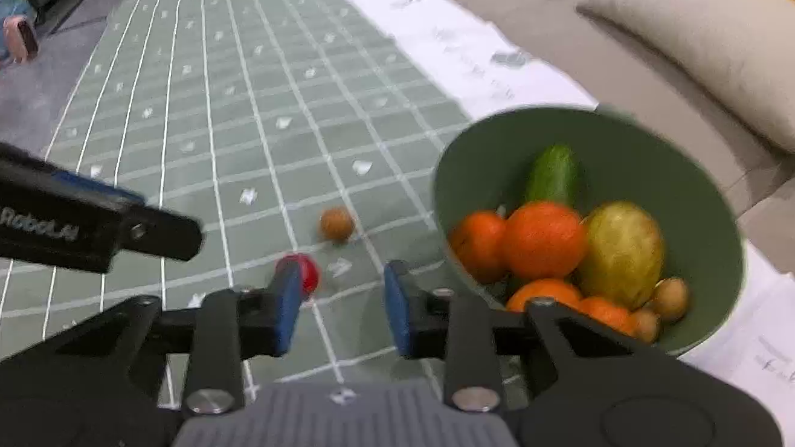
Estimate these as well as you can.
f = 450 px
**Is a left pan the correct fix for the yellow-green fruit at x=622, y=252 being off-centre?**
no

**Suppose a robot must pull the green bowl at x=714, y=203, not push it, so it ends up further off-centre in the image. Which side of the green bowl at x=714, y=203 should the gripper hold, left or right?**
right

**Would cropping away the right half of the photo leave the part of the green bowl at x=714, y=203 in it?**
no

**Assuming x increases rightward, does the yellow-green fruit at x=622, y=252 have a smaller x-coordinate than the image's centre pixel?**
no

